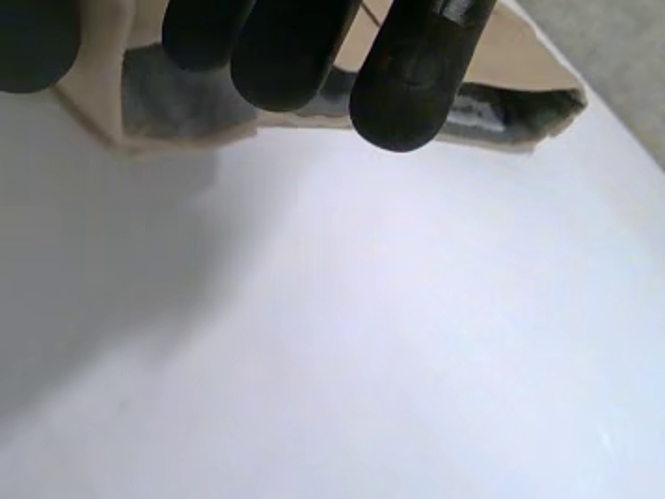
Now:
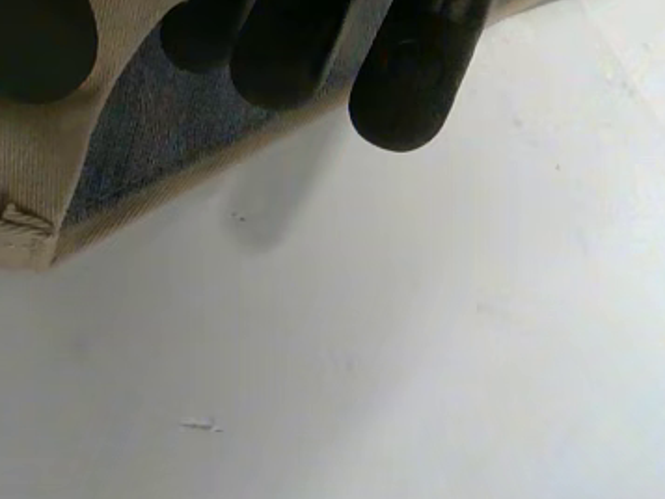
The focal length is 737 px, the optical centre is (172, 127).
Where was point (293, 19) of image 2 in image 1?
moved
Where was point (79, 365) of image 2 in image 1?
out of view
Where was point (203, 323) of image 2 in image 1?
out of view
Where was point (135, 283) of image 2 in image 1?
out of view
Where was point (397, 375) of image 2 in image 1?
out of view
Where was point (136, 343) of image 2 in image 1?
out of view
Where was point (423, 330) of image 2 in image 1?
out of view
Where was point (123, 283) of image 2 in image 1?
out of view
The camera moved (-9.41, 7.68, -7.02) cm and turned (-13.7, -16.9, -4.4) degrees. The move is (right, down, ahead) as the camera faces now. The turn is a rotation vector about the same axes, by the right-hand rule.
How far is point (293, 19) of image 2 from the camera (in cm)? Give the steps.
Match in image 1: it moved, so can't triangulate
Estimated depth ≈ 12.1 cm
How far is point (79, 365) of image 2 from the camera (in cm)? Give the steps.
Match in image 1: out of view, so can't triangulate
Estimated depth ≈ 12.8 cm
